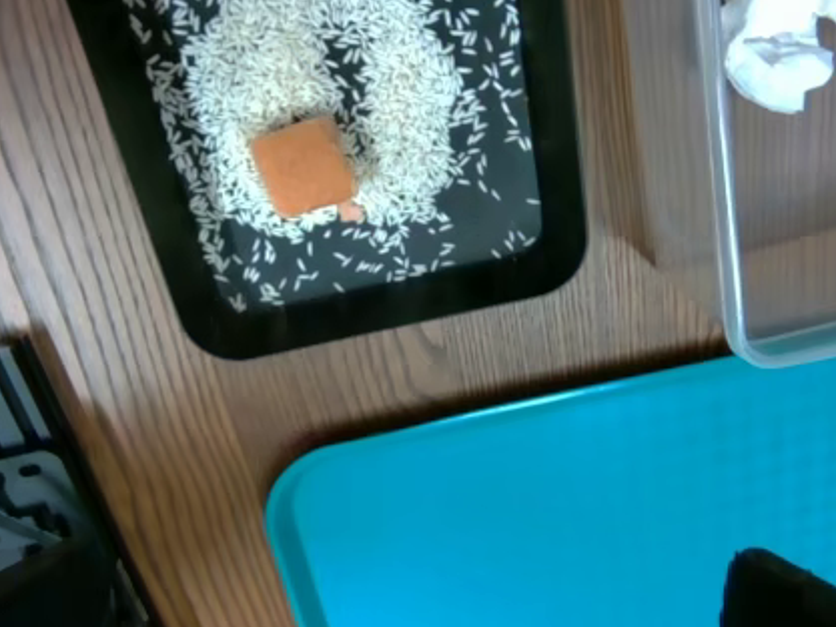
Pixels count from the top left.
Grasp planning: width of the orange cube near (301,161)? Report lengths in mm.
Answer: 36 mm
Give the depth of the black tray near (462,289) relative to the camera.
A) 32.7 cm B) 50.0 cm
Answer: A) 32.7 cm
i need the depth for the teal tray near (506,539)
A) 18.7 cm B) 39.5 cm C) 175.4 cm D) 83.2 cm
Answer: B) 39.5 cm
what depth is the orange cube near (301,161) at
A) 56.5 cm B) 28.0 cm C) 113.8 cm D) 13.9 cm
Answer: B) 28.0 cm
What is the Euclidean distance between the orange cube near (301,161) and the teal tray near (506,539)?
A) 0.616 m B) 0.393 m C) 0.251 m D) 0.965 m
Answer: C) 0.251 m
